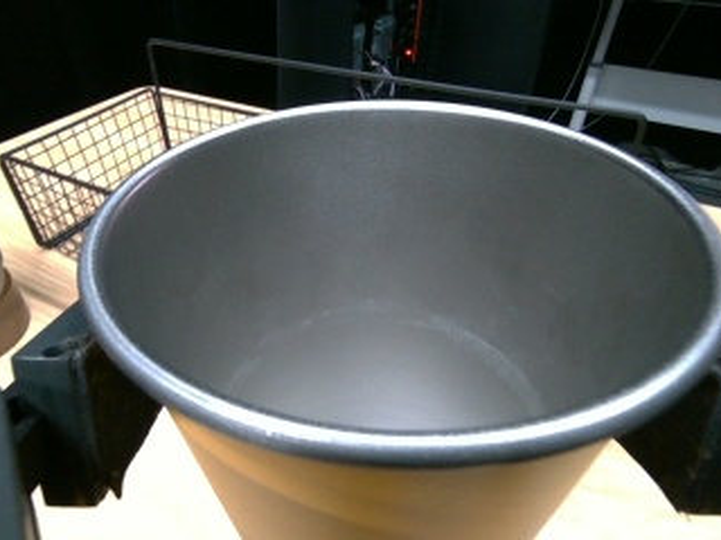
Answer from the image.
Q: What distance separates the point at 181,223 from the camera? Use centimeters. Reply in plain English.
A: From where the picture was taken, the point at 181,223 is about 8.8 cm away.
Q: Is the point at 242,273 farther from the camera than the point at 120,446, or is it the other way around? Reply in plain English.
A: Out of the point at 242,273 and the point at 120,446, the one further from the camera is the point at 242,273.
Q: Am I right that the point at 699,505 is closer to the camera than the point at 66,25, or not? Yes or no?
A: Yes.
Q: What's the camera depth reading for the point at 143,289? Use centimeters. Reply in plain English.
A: In this image, the depth of the point at 143,289 is roughly 7.7 cm.
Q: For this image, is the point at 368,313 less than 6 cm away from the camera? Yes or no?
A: No.
